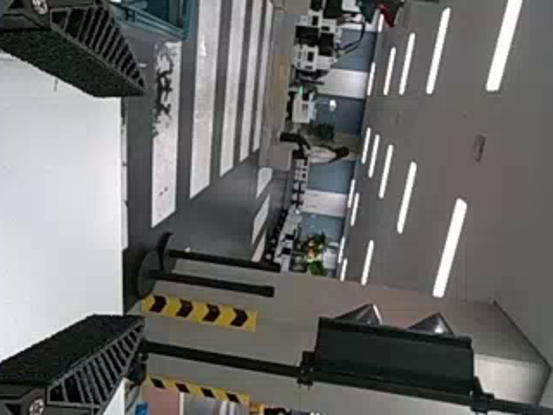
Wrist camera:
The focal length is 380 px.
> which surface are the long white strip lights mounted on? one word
Ceiling
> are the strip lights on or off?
Switched on
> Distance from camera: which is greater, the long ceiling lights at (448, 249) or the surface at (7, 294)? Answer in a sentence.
Between the surface at (7, 294) and the long ceiling lights at (448, 249), the one that lies farther from the camera is the long ceiling lights at (448, 249).
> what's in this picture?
A sideways view of an office-like room with a crosswalk-striped floor or mat, a traffic light model on a pole, a person in the background, and black gripper fingers at the left edge.
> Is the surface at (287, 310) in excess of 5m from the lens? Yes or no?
no
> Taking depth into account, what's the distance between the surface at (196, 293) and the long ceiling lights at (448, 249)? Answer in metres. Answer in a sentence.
The segment joining the surface at (196, 293) and the long ceiling lights at (448, 249) has a length of 2.95m.
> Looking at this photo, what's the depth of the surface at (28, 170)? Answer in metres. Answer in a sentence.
By my estimate, the surface at (28, 170) is 0.42m from the camera.
